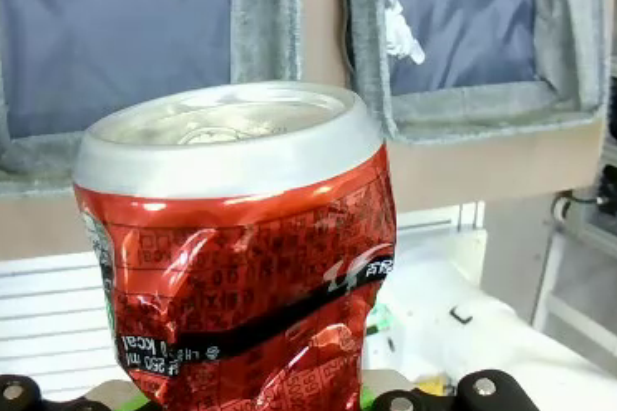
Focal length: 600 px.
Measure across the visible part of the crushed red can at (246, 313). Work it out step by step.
Actual span ≈ 5.2 cm
Edges: (113, 333), (376, 295)
Span in pixels = √((376 - 113)² + (333 - 295)²) = 266 px
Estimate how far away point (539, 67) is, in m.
0.632
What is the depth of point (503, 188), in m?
0.679
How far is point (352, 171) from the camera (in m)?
0.105
